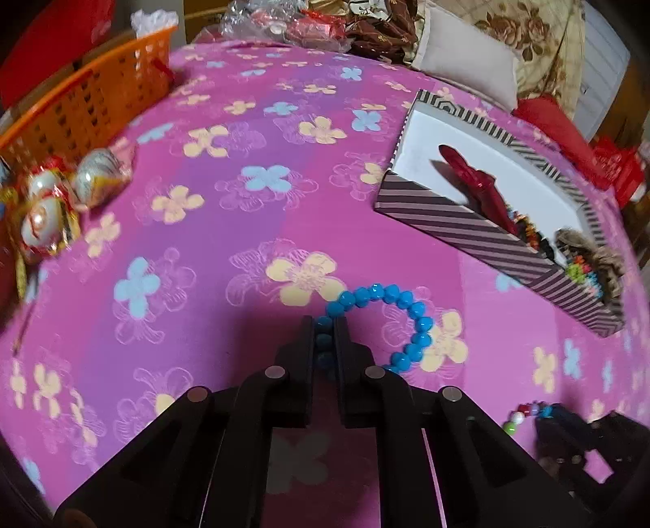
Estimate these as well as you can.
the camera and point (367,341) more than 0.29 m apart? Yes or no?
no
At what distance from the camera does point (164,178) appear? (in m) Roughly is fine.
Roughly 0.17 m.
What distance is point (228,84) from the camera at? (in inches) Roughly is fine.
Looks like 11 in.
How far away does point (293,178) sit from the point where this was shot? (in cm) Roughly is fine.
Around 18 cm.
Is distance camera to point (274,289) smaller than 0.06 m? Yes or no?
no
